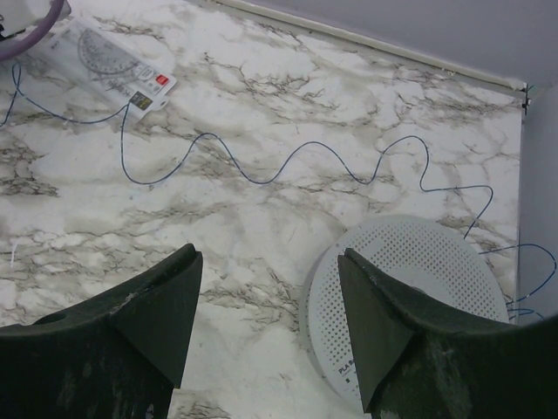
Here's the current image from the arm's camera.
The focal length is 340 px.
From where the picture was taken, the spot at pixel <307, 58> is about 49 centimeters away.
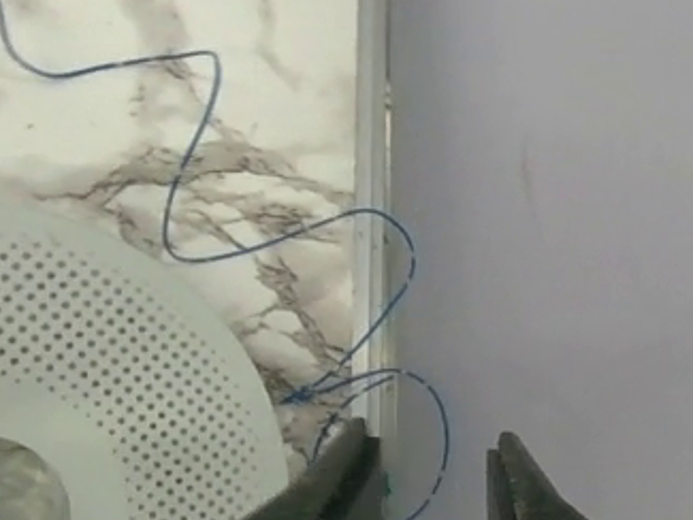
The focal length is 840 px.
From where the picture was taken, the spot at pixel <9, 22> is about 36 centimeters away.
